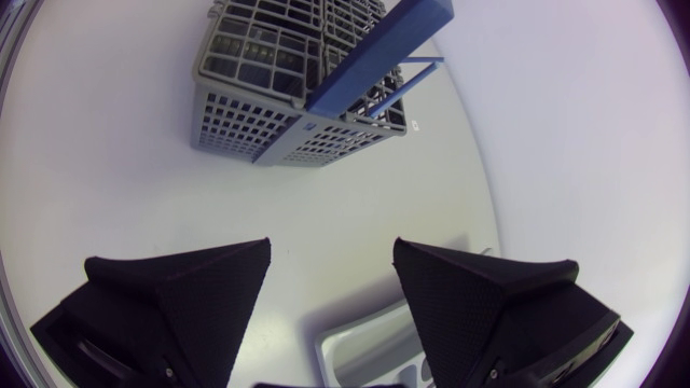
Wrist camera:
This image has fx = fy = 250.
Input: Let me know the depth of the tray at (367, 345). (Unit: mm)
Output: 252mm.
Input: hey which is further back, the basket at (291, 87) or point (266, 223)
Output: Point (266, 223).
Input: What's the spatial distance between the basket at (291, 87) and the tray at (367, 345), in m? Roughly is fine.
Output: 0.29m.
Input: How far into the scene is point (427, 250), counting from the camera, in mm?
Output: 80mm.
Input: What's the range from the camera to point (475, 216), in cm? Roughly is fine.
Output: 46cm.
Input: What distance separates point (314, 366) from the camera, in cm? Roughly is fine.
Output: 21cm.
